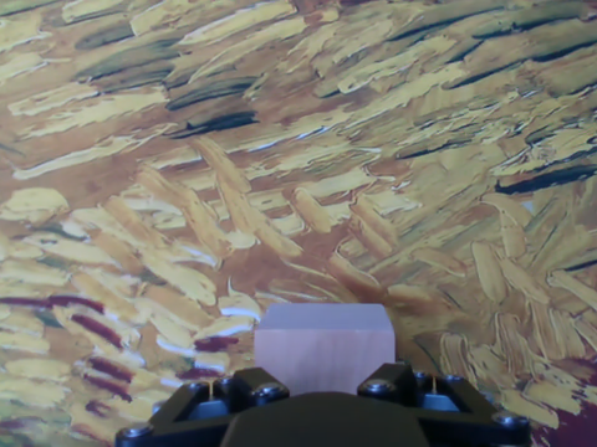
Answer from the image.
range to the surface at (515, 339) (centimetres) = 33.3
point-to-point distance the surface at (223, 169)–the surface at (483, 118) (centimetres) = 15.7
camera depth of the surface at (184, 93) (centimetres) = 32.9
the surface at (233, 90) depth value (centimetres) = 32.9
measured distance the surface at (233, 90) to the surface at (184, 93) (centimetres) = 2.8
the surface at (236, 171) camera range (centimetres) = 33.1
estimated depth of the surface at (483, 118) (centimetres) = 33.0
